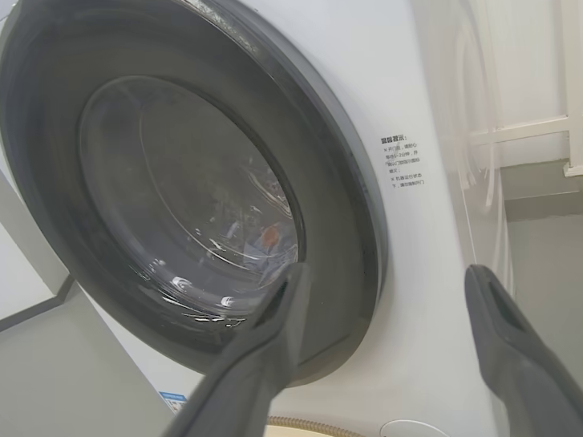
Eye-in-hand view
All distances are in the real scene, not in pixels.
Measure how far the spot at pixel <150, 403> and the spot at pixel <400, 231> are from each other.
0.852 metres.

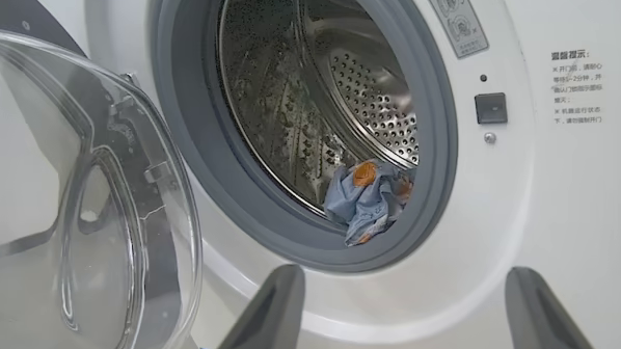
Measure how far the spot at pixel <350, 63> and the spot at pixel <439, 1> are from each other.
0.520 metres.

